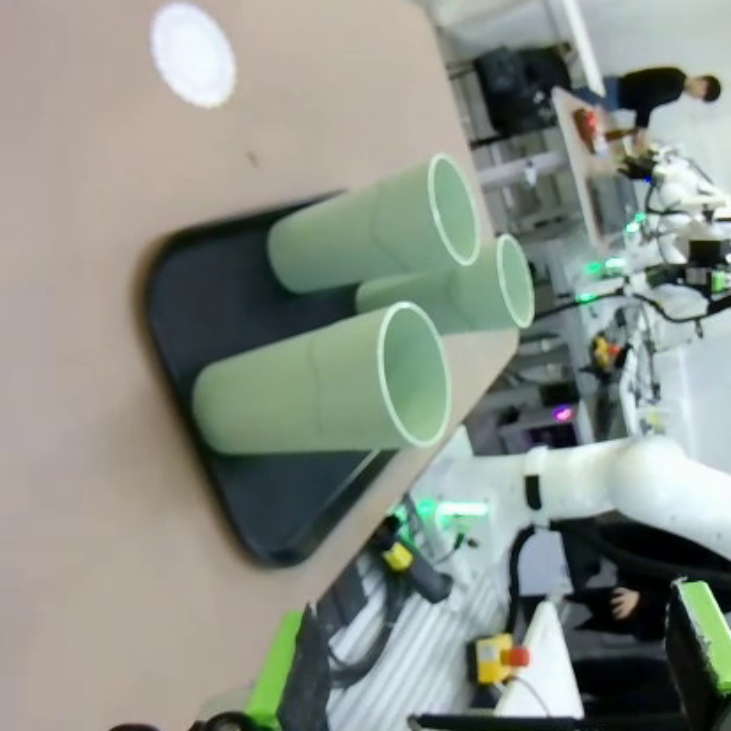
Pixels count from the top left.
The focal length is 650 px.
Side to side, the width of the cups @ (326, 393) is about 8 centimetres.
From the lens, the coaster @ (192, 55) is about 45 centimetres away.
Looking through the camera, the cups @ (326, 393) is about 36 centimetres away.
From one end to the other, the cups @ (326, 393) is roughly 17 centimetres.
